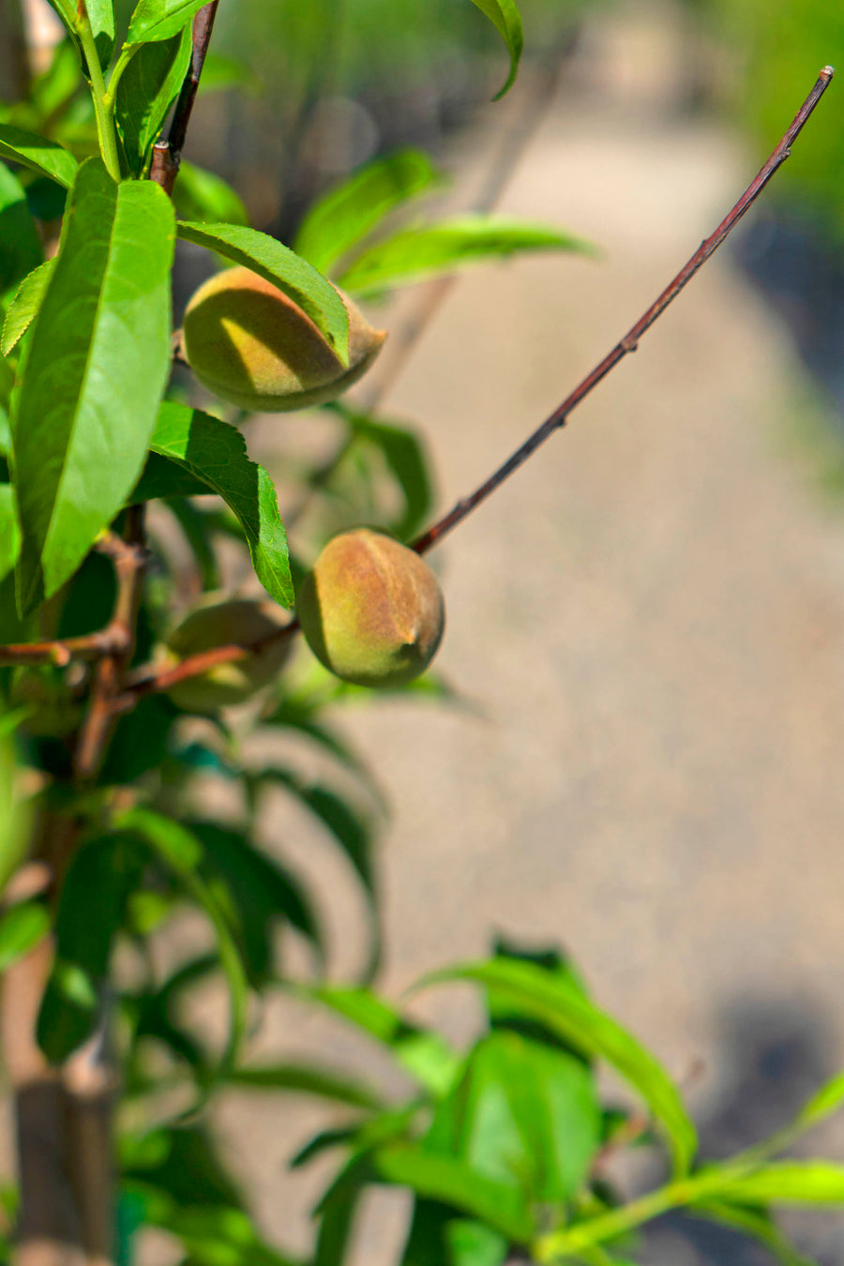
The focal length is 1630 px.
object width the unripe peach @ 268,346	3.0 cm.
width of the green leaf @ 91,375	2.8 cm.
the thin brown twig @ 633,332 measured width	0.3 cm.
